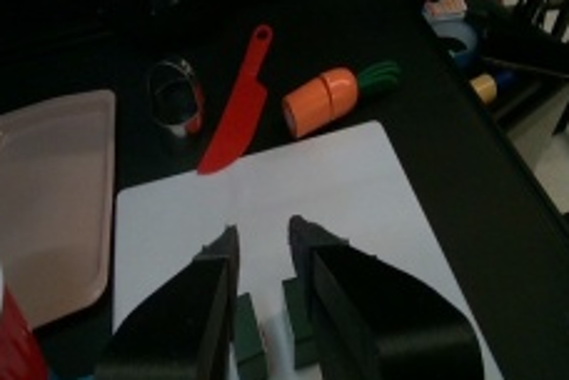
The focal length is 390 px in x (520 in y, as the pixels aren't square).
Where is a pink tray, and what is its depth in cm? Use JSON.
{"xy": [41, 186], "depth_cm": 36.9}
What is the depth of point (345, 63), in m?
0.417
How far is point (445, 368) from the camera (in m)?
0.071
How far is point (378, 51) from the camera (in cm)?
42.2
